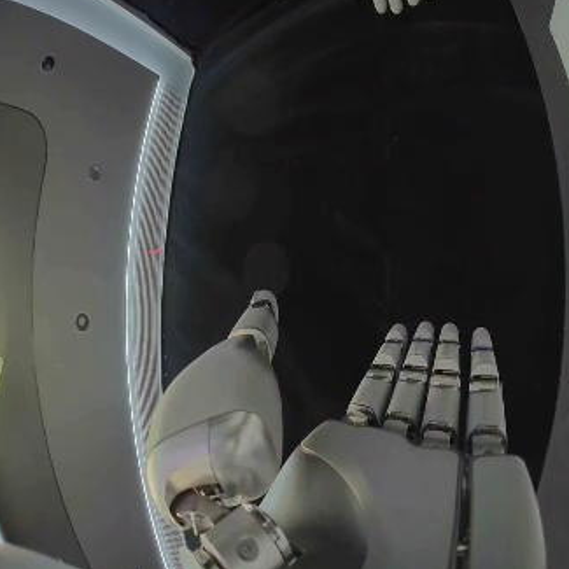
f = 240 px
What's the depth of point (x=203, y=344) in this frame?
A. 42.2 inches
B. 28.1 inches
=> A
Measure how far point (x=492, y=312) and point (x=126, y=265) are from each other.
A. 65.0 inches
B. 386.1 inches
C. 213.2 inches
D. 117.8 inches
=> A
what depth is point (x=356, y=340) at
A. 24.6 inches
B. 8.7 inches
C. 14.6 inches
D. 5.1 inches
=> A
